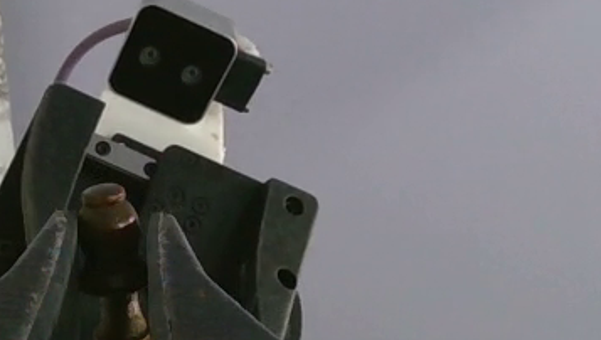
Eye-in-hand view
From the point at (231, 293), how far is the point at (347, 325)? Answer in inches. approx. 27.1 inches
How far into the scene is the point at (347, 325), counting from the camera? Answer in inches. approx. 36.4 inches
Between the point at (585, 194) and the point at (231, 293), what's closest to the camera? the point at (231, 293)
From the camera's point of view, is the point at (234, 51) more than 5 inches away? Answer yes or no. yes
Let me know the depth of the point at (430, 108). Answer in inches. approx. 34.6 inches
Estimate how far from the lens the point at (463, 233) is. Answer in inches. approx. 35.6 inches
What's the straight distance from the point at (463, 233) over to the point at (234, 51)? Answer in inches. approx. 26.2 inches
